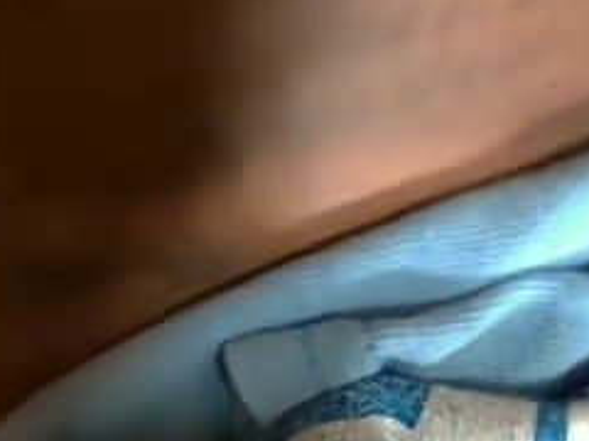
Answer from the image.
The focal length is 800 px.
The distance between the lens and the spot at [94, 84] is 8.3 cm.
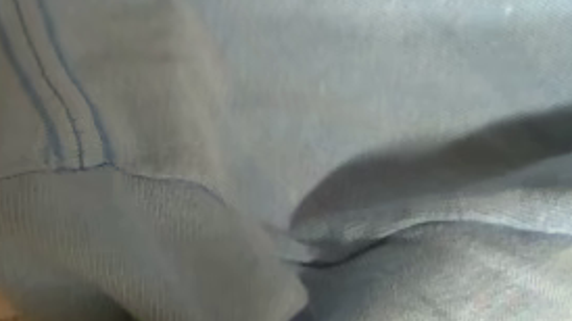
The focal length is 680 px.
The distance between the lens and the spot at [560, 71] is 16.0 cm.
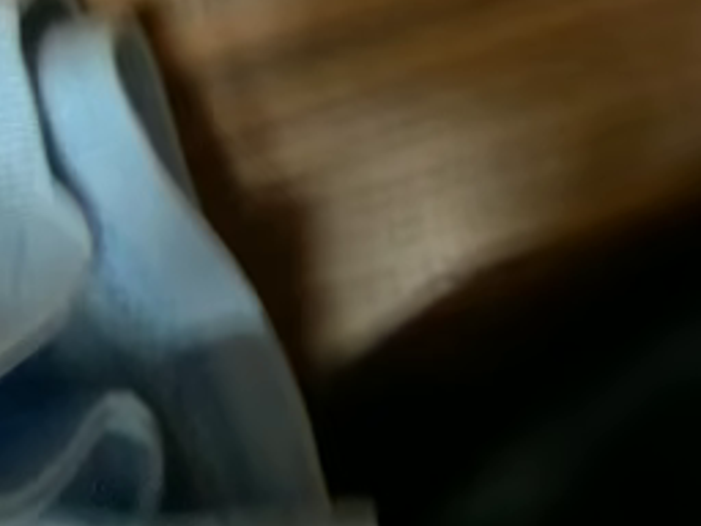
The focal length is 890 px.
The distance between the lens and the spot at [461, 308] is 11.1 cm.
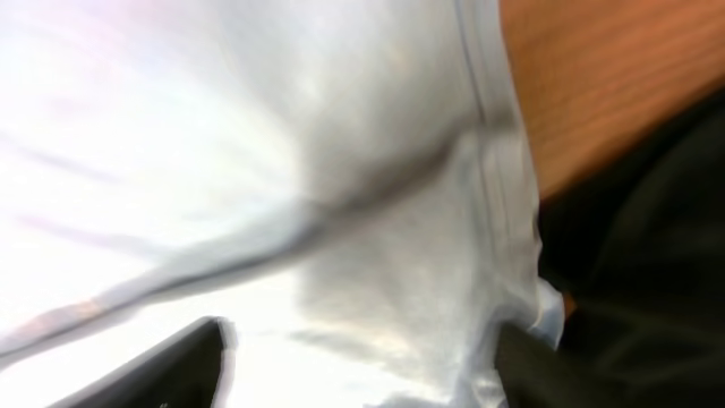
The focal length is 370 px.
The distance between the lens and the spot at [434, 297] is 17.5 cm.
